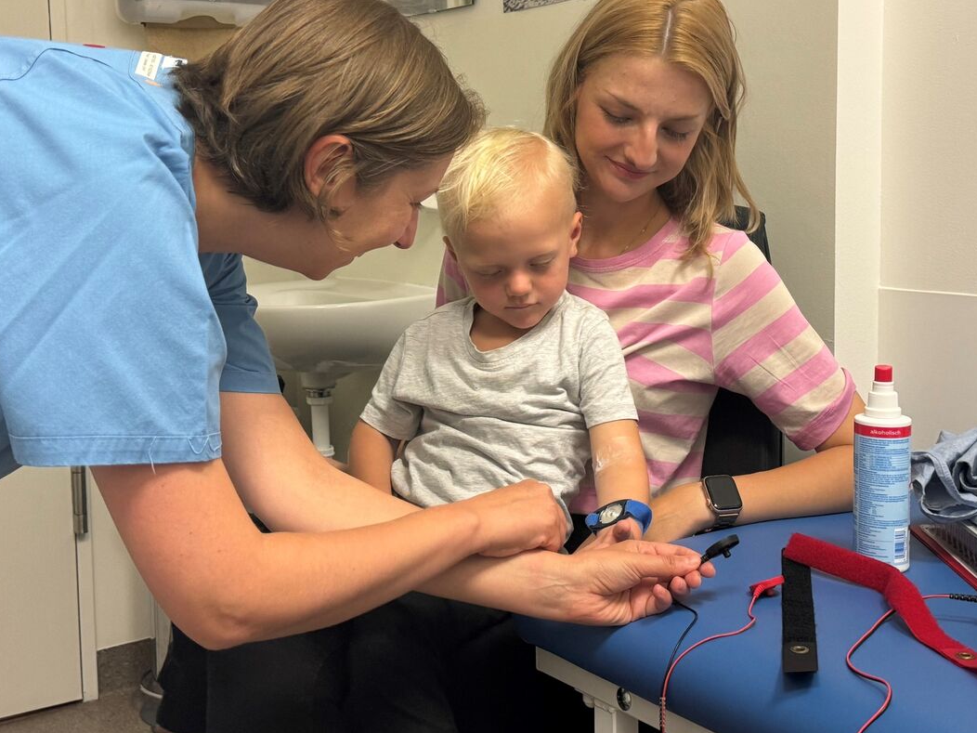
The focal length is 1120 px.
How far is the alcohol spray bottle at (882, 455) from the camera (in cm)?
105.9
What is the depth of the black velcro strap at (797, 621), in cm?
92.7
